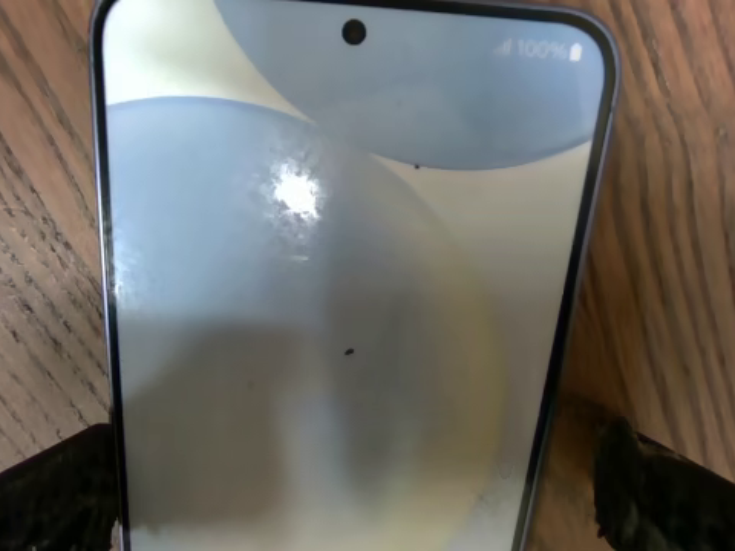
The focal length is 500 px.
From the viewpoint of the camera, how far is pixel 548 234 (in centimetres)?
8.4

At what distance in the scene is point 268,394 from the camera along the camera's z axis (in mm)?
89

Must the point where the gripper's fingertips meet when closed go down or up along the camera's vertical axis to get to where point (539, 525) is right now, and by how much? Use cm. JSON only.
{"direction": "down", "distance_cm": 1.9}

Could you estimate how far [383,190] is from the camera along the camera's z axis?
80 millimetres

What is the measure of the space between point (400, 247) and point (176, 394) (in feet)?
0.160

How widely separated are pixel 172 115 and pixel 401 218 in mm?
40

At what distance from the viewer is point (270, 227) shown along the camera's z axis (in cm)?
8.2

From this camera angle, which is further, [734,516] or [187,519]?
[187,519]

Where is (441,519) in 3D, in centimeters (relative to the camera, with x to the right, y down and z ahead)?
(1.5, 4.8, 9.8)

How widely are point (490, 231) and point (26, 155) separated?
8.0 centimetres

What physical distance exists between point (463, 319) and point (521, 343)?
0.012 metres

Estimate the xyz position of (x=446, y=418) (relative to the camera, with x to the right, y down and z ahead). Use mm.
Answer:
(15, 26, 92)

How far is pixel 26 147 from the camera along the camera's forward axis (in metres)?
0.085

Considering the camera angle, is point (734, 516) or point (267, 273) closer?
point (734, 516)

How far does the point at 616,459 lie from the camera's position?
3.63 inches

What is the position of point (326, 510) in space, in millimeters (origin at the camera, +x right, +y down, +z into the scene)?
(-8, 45, 95)

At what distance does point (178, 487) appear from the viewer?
0.095m

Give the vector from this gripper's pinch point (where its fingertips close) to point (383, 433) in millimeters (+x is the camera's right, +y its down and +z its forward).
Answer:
(4, -5, -4)

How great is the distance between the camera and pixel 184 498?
9.6cm

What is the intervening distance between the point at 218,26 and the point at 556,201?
2.37 inches

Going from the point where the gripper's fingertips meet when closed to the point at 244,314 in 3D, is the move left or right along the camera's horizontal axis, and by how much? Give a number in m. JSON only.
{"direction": "left", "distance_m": 0.021}

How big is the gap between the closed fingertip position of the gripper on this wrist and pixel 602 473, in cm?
4.8

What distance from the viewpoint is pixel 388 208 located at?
0.081 meters

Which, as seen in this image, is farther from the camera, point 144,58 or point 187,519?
point 187,519

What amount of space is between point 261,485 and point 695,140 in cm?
10.0
